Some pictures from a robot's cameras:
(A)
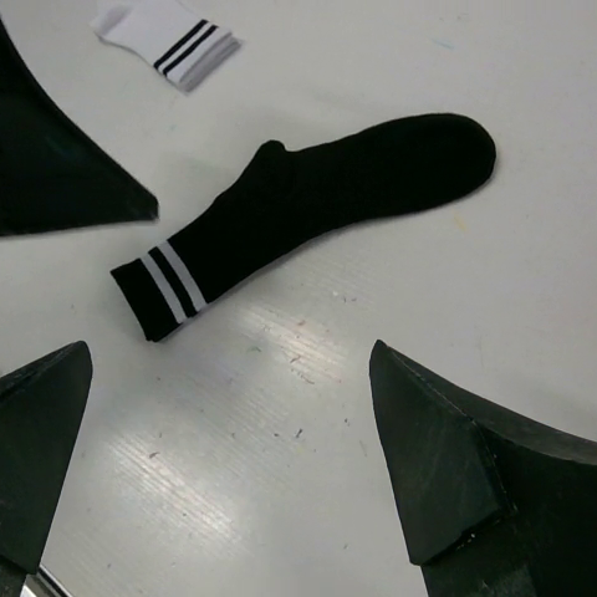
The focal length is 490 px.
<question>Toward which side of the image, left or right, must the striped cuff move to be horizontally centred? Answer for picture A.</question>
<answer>right</answer>
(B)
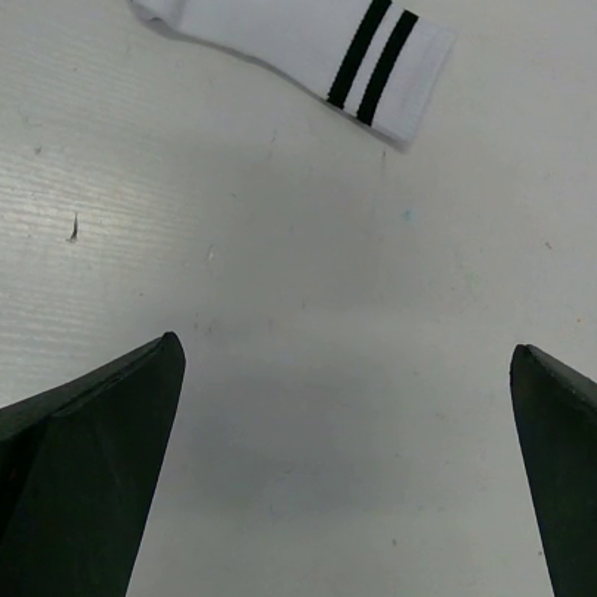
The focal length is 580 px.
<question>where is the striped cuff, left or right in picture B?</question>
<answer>right</answer>
